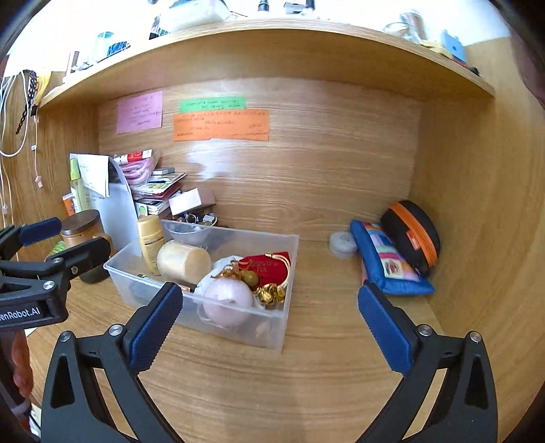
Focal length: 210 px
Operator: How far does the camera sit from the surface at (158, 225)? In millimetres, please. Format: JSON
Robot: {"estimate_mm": 306}
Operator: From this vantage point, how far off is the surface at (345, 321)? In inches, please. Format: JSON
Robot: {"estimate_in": 10.4}
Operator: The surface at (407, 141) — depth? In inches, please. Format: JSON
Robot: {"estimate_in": 13.4}
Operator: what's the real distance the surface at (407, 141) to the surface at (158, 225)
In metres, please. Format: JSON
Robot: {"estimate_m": 0.498}
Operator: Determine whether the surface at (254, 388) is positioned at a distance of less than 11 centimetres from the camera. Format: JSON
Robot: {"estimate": false}
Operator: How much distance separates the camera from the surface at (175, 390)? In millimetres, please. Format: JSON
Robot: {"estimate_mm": 159}
